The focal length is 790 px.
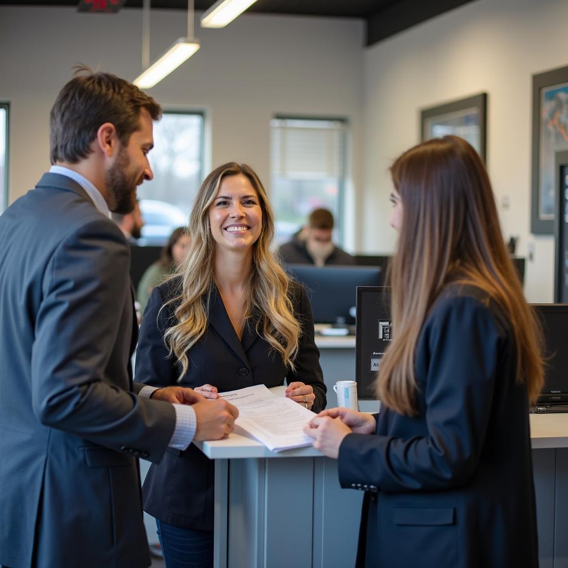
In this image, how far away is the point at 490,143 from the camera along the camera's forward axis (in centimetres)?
630

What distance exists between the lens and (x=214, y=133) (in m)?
8.25

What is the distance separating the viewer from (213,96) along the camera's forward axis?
27.0 ft

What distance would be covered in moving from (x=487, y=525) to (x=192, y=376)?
0.98 meters

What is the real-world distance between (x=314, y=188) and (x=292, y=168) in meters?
0.39

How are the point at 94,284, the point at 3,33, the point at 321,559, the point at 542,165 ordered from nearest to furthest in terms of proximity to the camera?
1. the point at 94,284
2. the point at 321,559
3. the point at 542,165
4. the point at 3,33

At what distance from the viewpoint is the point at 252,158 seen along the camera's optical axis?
8.30 m

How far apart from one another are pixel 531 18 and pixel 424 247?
15.9ft

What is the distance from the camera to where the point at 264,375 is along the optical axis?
226 centimetres

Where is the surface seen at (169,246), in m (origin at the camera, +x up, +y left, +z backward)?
(0.26, 0.77, -5.32)

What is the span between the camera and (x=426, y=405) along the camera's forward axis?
147 cm

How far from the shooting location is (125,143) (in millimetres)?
1569

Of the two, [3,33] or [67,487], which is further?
[3,33]

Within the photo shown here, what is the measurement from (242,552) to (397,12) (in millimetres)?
6761

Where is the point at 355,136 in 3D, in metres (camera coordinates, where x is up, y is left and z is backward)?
(1.62, -0.78, -8.72)

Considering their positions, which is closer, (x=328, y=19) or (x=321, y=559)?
(x=321, y=559)

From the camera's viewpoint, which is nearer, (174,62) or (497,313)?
(497,313)

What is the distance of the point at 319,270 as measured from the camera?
4574 mm

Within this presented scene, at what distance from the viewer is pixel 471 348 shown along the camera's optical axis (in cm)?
138

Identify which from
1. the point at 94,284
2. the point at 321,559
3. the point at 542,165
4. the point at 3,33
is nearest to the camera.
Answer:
the point at 94,284

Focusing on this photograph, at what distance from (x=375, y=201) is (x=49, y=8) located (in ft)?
12.7

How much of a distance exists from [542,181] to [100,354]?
479 cm

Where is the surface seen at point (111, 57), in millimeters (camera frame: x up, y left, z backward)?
(2300, 1754, -8039)
